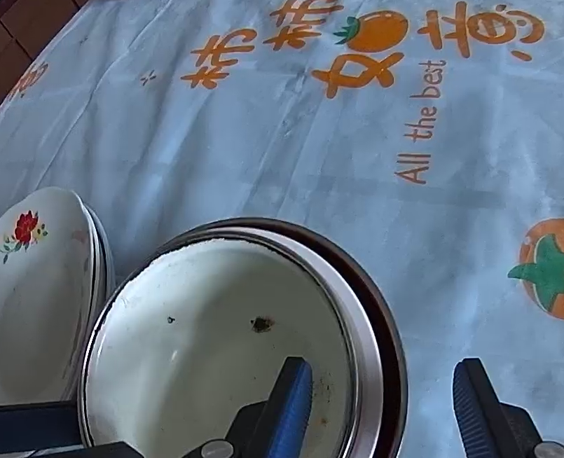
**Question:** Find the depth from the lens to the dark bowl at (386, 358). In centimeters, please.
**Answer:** 12.0

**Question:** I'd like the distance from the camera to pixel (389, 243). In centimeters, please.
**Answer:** 20.6

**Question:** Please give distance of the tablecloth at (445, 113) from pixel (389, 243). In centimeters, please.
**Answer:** 9.2

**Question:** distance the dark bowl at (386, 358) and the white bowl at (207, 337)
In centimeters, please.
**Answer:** 7.7

